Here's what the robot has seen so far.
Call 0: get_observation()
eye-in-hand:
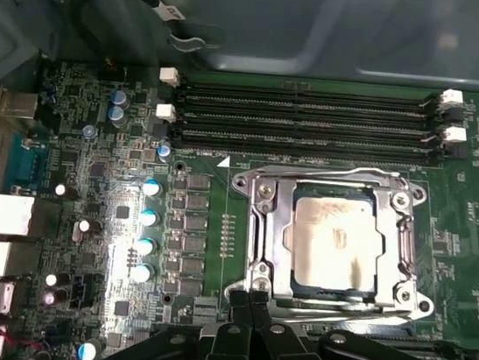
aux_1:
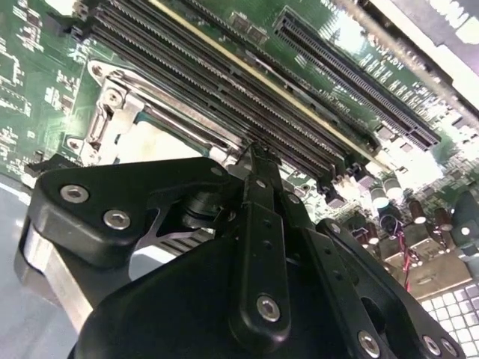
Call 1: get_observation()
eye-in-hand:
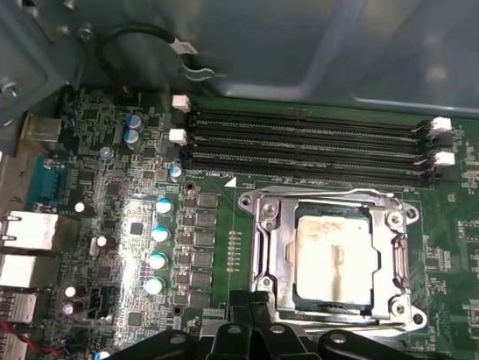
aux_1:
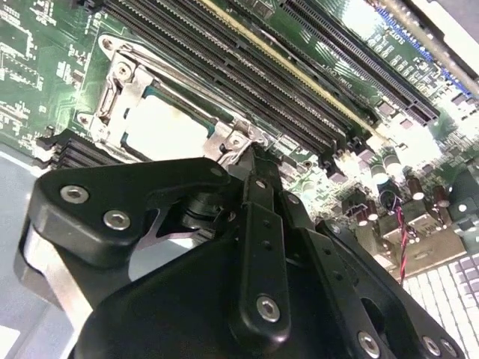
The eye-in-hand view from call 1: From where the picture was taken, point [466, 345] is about 186 mm away.
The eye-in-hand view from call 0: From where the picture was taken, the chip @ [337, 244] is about 171 mm away.
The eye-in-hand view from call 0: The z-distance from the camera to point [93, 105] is 184 mm.
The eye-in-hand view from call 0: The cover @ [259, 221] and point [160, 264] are 53 mm apart.
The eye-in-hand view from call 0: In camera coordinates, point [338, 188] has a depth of 183 mm.
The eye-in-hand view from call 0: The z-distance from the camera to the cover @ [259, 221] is 173 mm.
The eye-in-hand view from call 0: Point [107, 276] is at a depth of 167 mm.
